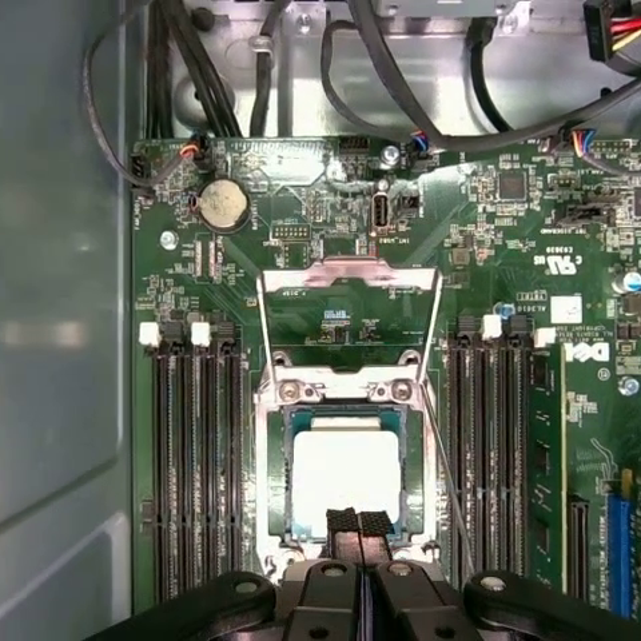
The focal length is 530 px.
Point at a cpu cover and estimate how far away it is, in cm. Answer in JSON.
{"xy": [350, 277], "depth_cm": 22.3}
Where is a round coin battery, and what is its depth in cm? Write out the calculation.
Location: (218, 202)
Edges: (201, 190), (246, 220)
Apparent size = √((246 - 201)² + (220 - 190)²) = 54 px
Actual size ≈ 2.3 cm
Distance from the camera = focal length · actual size / apparent size = 530 · 2.3 / 54 = 22.6 cm
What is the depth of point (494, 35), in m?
0.24
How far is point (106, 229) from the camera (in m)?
0.21
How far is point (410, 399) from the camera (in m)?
0.22
